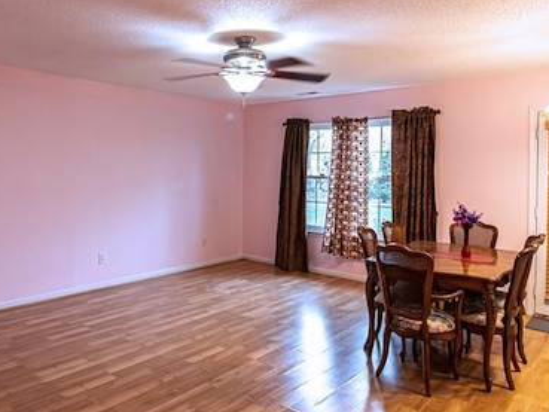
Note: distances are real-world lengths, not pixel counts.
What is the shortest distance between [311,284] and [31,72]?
4.12 metres

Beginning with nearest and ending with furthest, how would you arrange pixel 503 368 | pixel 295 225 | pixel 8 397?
1. pixel 8 397
2. pixel 503 368
3. pixel 295 225

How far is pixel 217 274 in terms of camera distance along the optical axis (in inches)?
253

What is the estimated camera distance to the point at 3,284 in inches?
175

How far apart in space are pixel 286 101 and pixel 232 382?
457cm

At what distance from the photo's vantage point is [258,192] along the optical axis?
734 cm

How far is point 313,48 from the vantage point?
389cm

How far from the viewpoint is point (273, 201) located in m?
7.17

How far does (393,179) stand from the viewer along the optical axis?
588cm

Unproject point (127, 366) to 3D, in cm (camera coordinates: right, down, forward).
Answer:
(-109, 119, 336)

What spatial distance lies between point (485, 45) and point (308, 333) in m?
2.80

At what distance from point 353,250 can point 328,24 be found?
358cm

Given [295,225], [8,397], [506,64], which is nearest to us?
[8,397]

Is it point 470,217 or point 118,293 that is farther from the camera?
point 118,293

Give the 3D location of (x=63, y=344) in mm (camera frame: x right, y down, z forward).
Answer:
(-1744, 1144, 3673)

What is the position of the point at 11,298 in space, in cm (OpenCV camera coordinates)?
(-272, 96, 451)

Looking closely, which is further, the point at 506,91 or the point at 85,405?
the point at 506,91

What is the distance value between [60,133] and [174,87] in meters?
1.52

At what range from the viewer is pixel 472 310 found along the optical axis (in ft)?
12.1

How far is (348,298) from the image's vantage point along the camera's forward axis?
5.53 meters

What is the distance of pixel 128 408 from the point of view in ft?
9.16

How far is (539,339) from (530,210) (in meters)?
1.33
